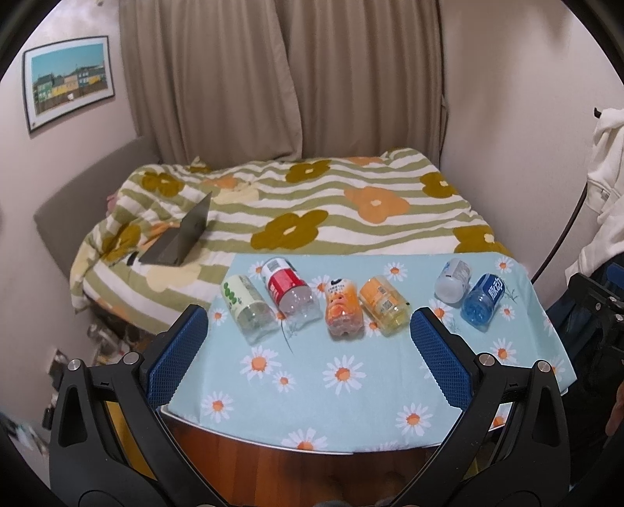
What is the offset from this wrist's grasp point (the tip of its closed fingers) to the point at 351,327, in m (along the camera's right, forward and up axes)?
(0.065, 0.220, -0.103)

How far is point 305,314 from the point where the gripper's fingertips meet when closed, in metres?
0.28

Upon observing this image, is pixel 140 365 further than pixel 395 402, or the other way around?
pixel 395 402

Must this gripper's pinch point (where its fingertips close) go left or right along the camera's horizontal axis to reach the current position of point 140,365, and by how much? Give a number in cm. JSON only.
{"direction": "left", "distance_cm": 5.9}

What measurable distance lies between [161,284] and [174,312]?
0.378 feet

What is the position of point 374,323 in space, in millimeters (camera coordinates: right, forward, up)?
(110, 386, -146)

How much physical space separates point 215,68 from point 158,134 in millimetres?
651

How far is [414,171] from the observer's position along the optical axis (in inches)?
48.27

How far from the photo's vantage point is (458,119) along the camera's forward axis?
1096 millimetres

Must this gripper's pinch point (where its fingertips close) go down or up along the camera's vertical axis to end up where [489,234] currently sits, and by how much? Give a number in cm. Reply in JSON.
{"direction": "up", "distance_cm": 4.8}

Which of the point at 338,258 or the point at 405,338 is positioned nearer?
the point at 405,338

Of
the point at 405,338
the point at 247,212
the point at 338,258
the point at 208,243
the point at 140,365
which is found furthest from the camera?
the point at 247,212

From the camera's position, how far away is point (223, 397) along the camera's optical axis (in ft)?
0.95

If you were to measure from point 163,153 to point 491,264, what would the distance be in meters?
2.01

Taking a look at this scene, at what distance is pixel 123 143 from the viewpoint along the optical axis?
1228 mm

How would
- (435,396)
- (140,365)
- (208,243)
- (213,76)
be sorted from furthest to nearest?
(213,76)
(208,243)
(435,396)
(140,365)

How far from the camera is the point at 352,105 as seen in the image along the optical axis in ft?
4.51

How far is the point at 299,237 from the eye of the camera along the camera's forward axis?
860mm

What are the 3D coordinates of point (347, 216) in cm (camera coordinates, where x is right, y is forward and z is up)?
(14.5, 91.9, 8.5)

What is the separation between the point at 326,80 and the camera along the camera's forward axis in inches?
50.02

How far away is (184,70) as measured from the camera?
1.18 m

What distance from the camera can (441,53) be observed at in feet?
3.35

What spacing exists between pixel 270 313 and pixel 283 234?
529 millimetres

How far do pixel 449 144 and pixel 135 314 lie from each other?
1.90 m

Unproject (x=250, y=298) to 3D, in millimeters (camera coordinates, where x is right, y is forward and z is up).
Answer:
(-97, 377, -98)

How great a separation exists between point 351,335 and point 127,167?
65.04 inches

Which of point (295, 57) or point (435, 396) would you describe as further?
point (295, 57)
